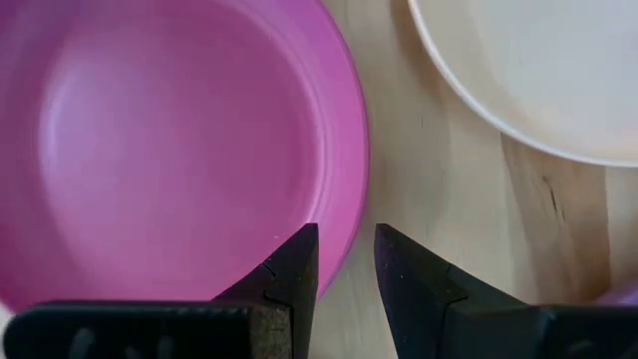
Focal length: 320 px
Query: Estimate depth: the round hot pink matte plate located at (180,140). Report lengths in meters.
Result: It's 0.153 m away.
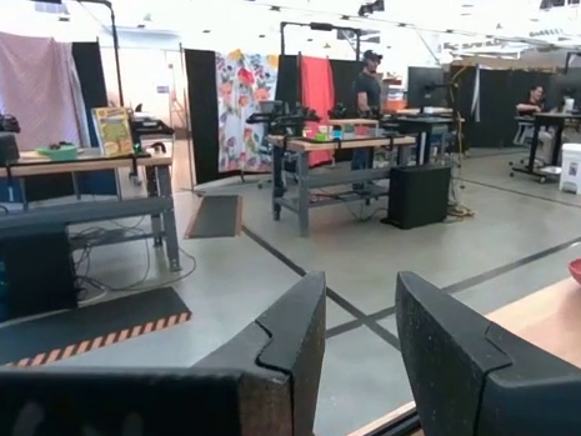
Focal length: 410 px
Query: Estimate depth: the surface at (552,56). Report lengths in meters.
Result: It's 5.335 m away.
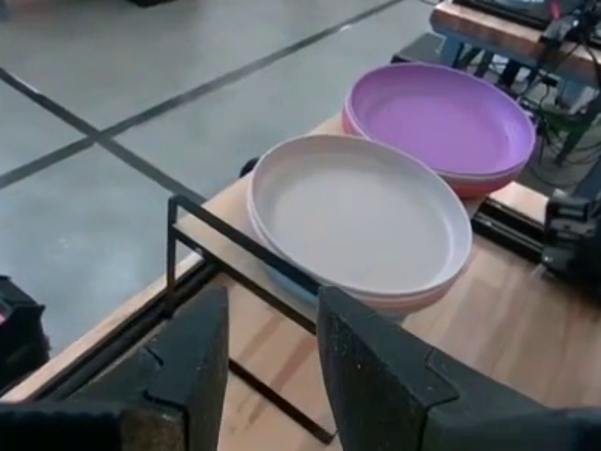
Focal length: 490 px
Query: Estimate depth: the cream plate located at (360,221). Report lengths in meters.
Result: It's 0.428 m away.
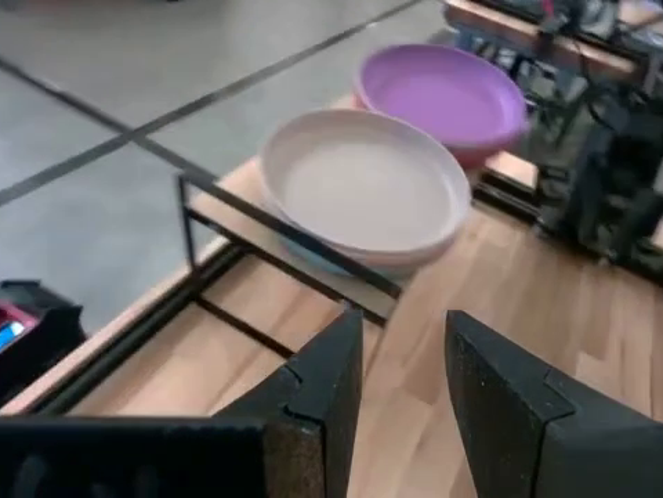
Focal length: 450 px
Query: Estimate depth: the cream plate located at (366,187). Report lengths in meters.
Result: It's 0.408 m away.
